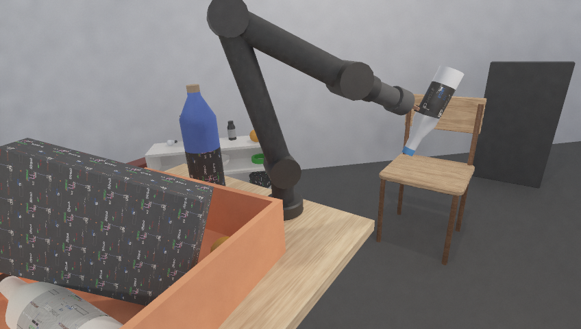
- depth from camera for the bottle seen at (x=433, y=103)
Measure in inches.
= 30.1
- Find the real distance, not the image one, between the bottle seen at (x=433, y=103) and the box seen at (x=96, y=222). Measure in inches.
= 29.2
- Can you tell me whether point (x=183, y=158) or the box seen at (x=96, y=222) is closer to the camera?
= box seen at (x=96, y=222)
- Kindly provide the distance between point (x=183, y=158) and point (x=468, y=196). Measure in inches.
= 83.3
